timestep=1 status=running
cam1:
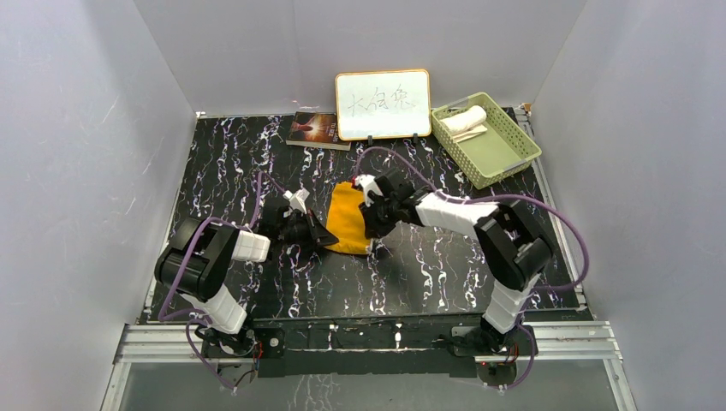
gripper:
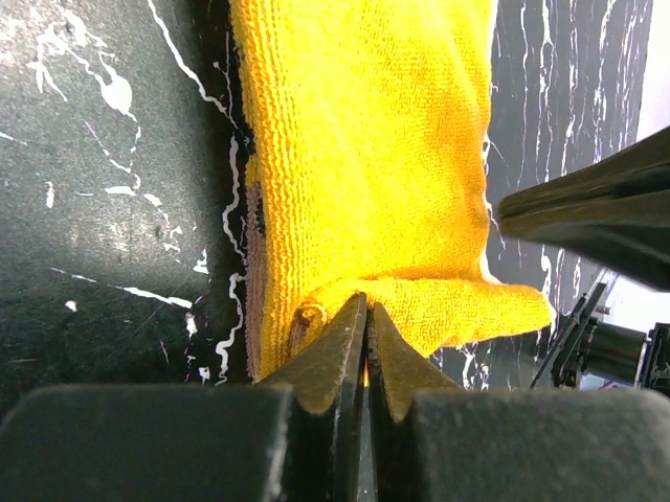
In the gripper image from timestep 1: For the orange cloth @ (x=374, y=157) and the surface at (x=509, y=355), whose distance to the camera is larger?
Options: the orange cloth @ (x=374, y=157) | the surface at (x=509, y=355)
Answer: the surface at (x=509, y=355)
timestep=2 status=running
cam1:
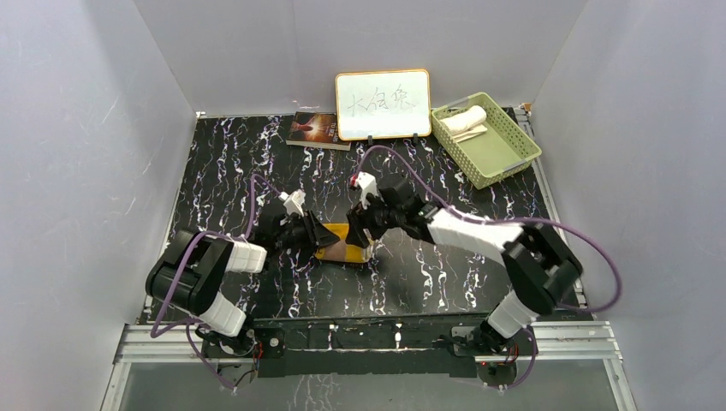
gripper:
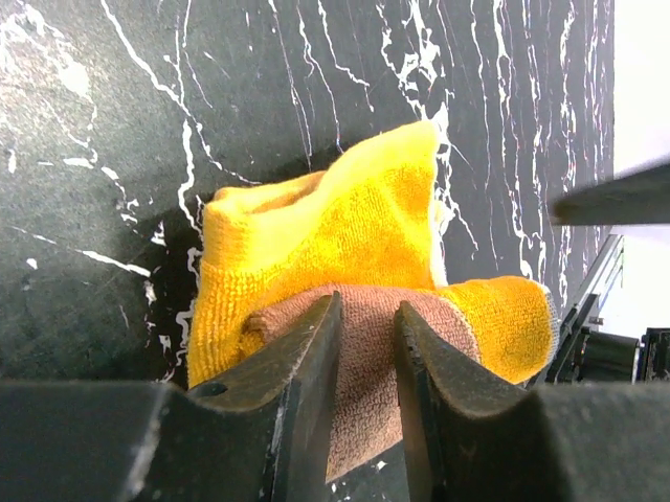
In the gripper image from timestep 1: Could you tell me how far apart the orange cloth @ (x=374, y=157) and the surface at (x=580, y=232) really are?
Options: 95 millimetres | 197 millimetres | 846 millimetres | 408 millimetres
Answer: 95 millimetres
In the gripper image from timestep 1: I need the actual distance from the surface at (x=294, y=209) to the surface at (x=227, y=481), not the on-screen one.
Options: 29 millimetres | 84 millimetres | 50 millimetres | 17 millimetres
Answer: 84 millimetres
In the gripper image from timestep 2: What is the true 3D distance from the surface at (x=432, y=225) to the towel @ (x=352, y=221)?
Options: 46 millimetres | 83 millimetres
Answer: 46 millimetres
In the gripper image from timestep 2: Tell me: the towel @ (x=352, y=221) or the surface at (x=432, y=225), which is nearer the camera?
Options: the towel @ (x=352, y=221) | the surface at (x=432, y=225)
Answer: the towel @ (x=352, y=221)
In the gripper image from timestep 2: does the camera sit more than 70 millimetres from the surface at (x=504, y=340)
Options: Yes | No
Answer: Yes
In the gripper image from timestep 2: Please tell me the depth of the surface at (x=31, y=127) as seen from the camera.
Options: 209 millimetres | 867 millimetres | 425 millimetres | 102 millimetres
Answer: 102 millimetres
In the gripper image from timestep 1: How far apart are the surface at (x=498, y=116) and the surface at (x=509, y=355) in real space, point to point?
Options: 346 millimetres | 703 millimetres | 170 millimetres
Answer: 170 millimetres
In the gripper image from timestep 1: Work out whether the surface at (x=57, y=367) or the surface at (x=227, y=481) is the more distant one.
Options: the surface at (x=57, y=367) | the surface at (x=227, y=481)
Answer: the surface at (x=57, y=367)
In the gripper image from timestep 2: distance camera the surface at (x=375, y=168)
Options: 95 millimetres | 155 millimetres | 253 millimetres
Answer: 155 millimetres
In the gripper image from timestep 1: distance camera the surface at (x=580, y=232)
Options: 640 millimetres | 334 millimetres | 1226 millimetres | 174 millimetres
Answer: 174 millimetres
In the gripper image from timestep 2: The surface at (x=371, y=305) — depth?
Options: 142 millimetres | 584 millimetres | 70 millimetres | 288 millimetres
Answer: 142 millimetres
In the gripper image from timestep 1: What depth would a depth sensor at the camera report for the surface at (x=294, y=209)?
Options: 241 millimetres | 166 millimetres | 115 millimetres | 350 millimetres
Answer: 115 millimetres
